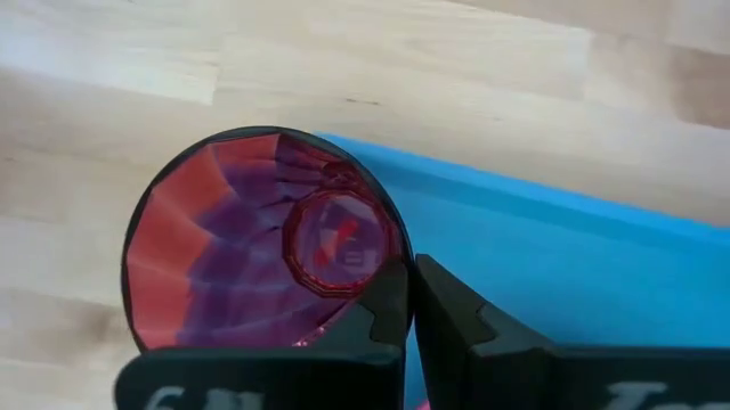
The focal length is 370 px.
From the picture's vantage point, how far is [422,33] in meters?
0.251

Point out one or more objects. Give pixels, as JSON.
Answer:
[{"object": "cup", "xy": [256, 238]}]

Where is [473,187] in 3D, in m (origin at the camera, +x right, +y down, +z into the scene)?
(0.070, -0.014, 0.244)

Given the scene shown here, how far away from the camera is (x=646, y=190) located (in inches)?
10.28

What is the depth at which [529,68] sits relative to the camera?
0.256m

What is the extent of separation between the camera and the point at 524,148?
25.9cm

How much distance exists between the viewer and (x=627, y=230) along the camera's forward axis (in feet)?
0.841

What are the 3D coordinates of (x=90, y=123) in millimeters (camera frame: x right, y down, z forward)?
(-183, -56, 240)

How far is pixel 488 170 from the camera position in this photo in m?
0.259

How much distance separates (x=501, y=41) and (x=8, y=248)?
35.9 cm

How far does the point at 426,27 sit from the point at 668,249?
233mm

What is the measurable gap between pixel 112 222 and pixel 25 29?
0.436 feet

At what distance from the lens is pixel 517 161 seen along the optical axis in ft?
0.852

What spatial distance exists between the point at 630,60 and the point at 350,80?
0.197m

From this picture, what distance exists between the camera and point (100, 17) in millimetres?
236
